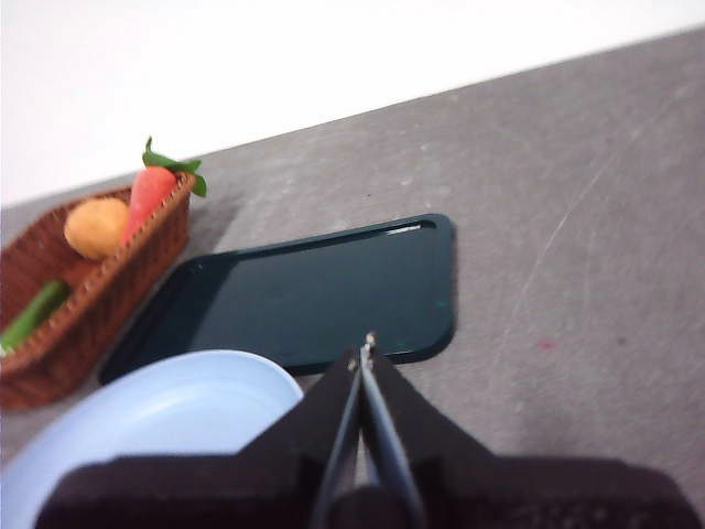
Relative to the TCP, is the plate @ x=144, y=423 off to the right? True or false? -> False.
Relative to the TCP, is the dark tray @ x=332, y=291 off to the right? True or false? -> False.
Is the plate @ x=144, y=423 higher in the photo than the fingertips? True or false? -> False.
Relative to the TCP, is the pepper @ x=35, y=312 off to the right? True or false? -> False.
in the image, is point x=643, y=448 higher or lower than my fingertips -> Point x=643, y=448 is lower in the image.
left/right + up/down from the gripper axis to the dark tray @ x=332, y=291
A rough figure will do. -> It's 2cm to the left and 9cm down in the gripper's frame.
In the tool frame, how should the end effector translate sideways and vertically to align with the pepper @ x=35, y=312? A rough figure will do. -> To line the gripper up with the pepper @ x=35, y=312 in its own frame, it should move 27cm to the left and 12cm down.
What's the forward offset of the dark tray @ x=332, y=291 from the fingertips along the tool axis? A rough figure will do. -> The dark tray @ x=332, y=291 is 23cm ahead.
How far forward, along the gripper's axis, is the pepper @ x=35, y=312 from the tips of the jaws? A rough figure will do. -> Still 26cm.
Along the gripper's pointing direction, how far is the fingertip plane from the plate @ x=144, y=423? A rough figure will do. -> Roughly 15cm ahead of the tips.
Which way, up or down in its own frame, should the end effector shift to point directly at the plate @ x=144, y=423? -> In the gripper's own frame, pointing straight at the plate @ x=144, y=423 requires the gripper to move down.
